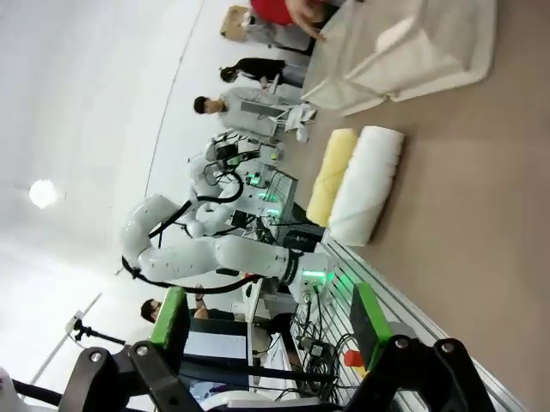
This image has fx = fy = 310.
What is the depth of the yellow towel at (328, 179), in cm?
69.8
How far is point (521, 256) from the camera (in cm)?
23.6
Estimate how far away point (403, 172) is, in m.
0.499
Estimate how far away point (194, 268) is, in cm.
96.0
